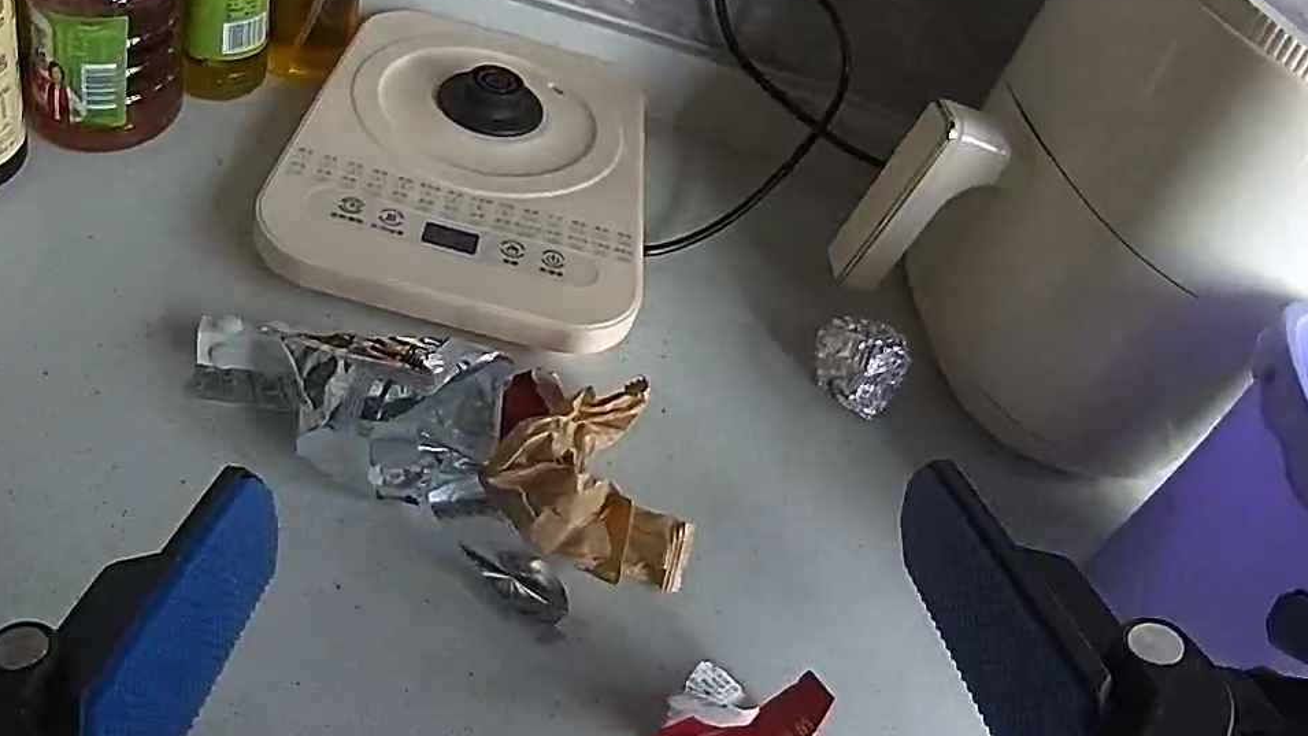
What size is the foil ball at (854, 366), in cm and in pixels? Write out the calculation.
Physical size ~ 4.1 cm
Opposite edges: (835, 401), (878, 323)
Apparent size = sqrt((878 - 835)**2 + (401 - 323)**2) = 89 px
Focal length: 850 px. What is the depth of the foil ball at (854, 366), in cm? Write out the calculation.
Depth = focal length * physical size / apparent size = 850 * 4.1 / 89 = 39.2 cm
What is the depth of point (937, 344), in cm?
41.7
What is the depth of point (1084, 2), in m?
0.347
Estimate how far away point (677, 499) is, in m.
0.321
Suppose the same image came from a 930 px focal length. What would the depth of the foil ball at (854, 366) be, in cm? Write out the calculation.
Depth = focal length * physical size / apparent size = 930 * 4.1 / 89 = 42.8 cm
